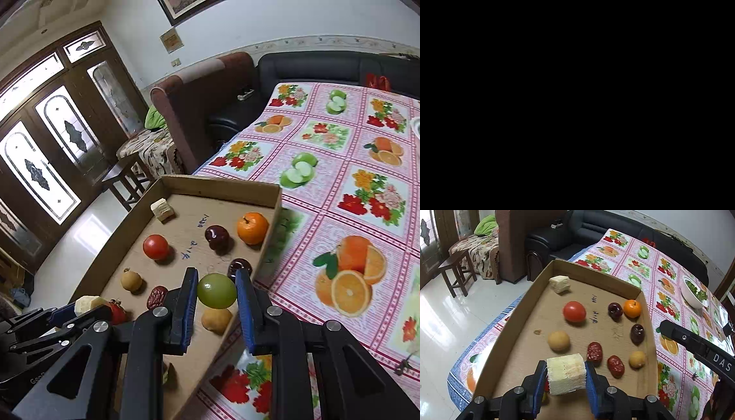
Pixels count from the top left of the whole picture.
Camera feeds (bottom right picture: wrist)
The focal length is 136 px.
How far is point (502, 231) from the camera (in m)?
0.880
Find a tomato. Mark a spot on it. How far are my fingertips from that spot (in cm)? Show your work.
Where the fingertips would meet: pixel (564, 364), depth ≈ 13.1 cm
Tomato: pixel (574, 311), depth ≈ 19.5 cm
Forward = object depth − fingertip depth = 19.5 − 13.1 = 6.4 cm
Right of the fingertips ≈ 1.4 cm
Down from the fingertips ≈ -6.0 cm
Distance = √(forward² + right² + down²) = √(6.4² + 1.4² + (-6.0)²) = 8.9 cm
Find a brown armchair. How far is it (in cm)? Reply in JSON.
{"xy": [527, 229], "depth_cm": 101.3}
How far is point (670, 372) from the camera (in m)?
0.194
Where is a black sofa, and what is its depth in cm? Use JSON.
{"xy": [594, 229], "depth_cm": 117.4}
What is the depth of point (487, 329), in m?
0.203
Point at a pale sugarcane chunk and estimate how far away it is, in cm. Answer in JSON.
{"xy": [566, 374], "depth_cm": 10.4}
